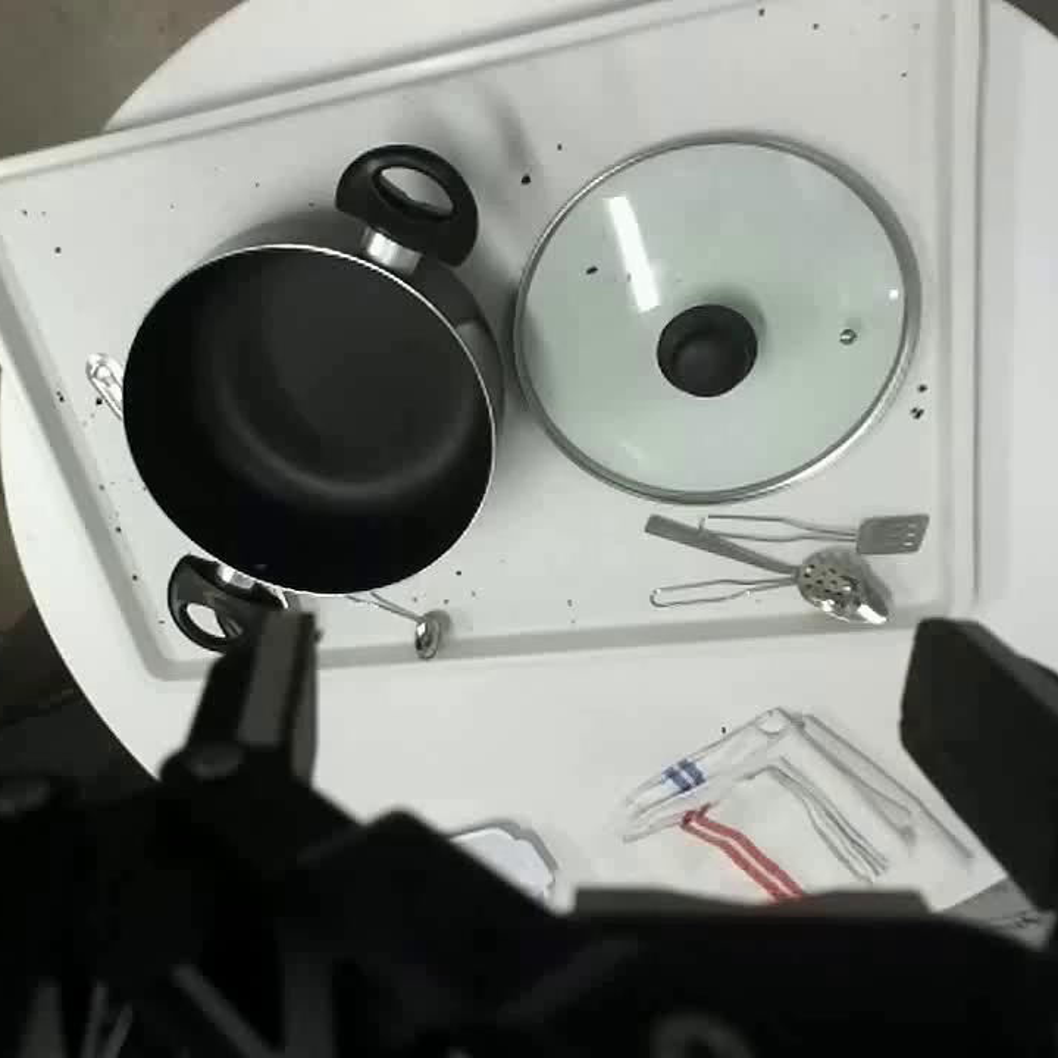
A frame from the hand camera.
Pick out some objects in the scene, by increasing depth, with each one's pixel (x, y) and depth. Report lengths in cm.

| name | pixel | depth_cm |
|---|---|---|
| glass pot lid | [716, 321] | 64.7 |
| metal slotted spatula | [905, 534] | 75.0 |
| black cooking pot | [316, 403] | 79.5 |
| white striped cloth | [761, 813] | 91.5 |

